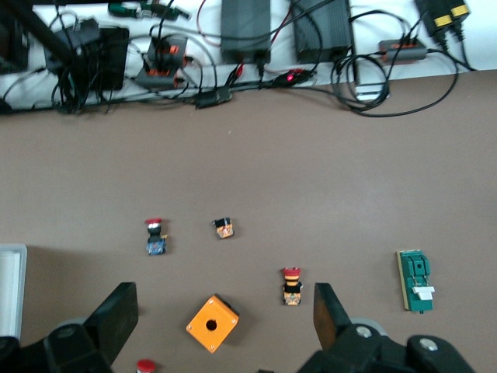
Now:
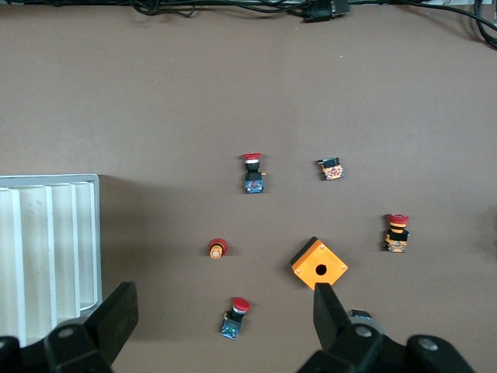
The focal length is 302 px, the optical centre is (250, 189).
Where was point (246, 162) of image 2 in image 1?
[148, 226]
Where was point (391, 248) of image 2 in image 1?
[287, 301]
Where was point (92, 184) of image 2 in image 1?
[18, 253]
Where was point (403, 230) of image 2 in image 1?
[297, 282]
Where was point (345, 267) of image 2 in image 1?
[234, 322]
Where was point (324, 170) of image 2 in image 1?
[217, 229]
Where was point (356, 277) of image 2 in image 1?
[260, 333]
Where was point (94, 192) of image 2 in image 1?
[20, 260]
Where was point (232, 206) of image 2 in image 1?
[140, 268]
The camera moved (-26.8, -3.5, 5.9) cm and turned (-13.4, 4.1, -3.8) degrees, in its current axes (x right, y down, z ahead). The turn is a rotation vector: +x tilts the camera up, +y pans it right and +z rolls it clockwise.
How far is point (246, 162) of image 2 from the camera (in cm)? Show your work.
Same point in image 1: (148, 226)
Lens distortion: small
Corrected for the turn = (148, 226) rotated by (13.4, -4.1, 3.8) degrees = (123, 147)
Disparity in x = 123 - 246 = -123 px
Pixels from centre = 123 - 250 = -127 px
Depth = (focal length × move right - pixels from centre × move ahead) / disparity = (302 × (-26.8) - (-127) × 5.9) / (-123) = (-8093.6 - (-749.3)) / (-123) = -7344.3 / (-123) = 59.7 cm
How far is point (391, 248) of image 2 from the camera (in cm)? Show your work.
Same point in image 1: (287, 301)
Lens distortion: small
Corrected for the turn = (287, 301) rotated by (13.4, -4.1, 3.8) degrees = (259, 227)
Disparity in x = 259 - 391 = -132 px
Pixels from centre = 259 - 250 = 9 px
Depth = (focal length × move right - pixels from centre × move ahead) / disparity = (302 × (-26.8) - 9 × 5.9) / (-132) = (-8093.6 - 53.1) / (-132) = -8146.7 / (-132) = 61.7 cm
